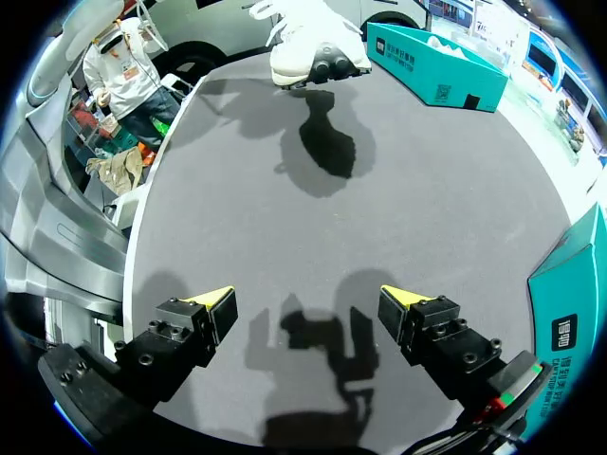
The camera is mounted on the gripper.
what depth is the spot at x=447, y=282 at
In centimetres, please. approx. 18.2 centimetres
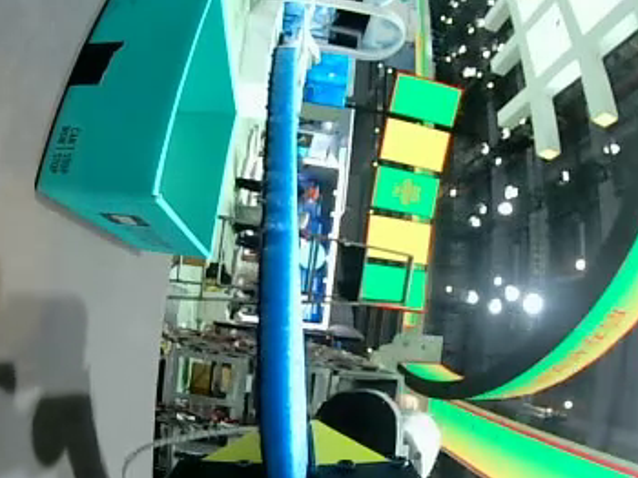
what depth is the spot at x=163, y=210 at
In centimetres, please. approx. 37.2 centimetres
